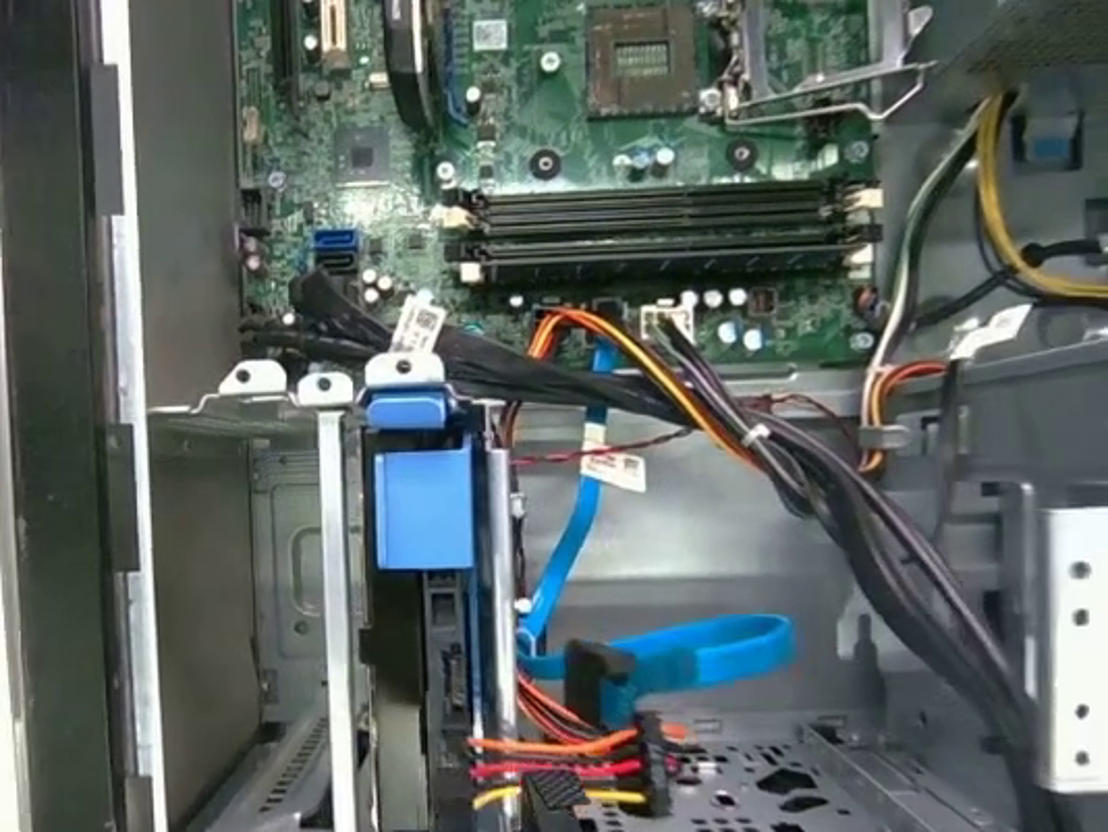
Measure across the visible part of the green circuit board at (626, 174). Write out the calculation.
Real span ≈ 24.4 cm
Opposite edges: (241, 174), (872, 174)
Span in the image = 872 - 241 = 631 px
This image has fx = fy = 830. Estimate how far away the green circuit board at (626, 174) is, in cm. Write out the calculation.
Distance from the camera = focal length · real span / span in the image = 830 · 24.4 / 631 = 32.1 cm
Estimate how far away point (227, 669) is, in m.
0.291
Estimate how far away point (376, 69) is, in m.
0.321
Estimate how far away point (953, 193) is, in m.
0.316
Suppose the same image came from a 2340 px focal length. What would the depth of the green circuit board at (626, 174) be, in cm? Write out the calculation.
Distance from the camera = focal length · real span / span in the image = 2340 · 24.4 / 631 = 90.5 cm
